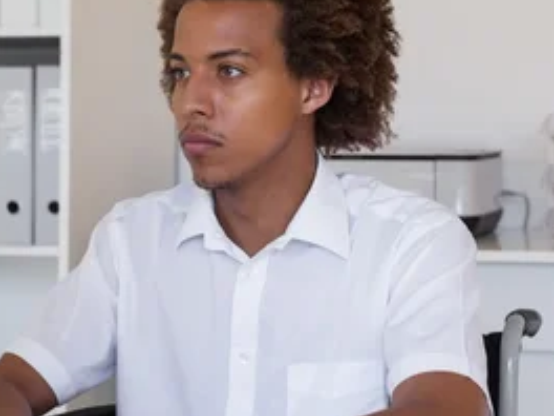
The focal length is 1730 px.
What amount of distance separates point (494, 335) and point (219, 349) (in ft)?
1.19

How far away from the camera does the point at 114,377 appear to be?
234 cm

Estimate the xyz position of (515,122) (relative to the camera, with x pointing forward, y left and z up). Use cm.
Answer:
(346, -47, 17)

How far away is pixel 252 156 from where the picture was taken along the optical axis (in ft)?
7.05

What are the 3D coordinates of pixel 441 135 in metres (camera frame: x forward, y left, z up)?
(3.49, -0.33, 0.15)

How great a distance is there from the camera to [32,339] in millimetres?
2256

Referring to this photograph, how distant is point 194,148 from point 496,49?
146 centimetres

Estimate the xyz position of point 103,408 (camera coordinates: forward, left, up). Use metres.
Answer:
(2.26, 0.23, -0.26)

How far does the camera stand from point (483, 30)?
3470mm

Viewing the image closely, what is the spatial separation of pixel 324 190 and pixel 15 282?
1608 millimetres

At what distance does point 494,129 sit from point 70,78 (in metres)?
0.90

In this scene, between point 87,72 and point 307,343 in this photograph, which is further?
point 87,72

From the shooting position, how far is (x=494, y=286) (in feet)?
9.99

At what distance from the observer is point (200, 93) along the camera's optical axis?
2137 millimetres

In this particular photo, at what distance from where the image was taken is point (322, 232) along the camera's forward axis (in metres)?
2.16

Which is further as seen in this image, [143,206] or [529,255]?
[529,255]

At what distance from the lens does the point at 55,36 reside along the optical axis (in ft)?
10.6

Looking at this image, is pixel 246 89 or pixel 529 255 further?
pixel 529 255

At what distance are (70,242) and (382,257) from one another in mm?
1052

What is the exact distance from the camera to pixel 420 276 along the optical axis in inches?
82.3

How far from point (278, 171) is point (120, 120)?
1.13 m
